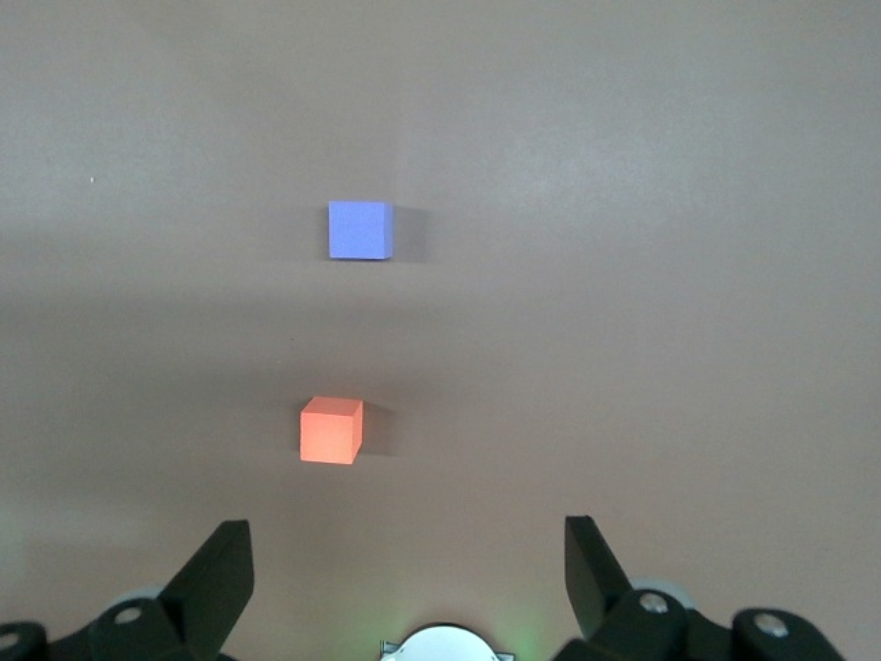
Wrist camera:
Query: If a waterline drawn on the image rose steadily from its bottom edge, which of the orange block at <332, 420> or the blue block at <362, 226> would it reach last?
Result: the blue block
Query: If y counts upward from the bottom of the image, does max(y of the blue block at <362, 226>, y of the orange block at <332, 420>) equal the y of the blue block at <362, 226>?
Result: yes
